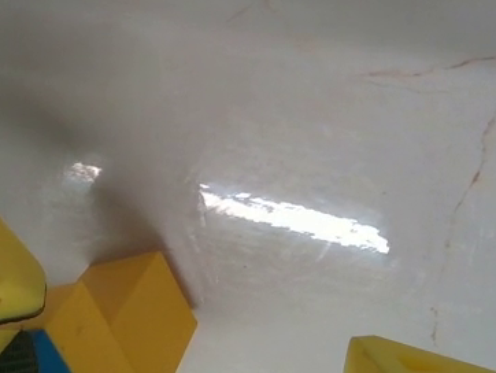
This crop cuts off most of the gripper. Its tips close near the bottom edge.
Right now, the small orange plastic block located at (136, 316) is 3 inches from the gripper tips.
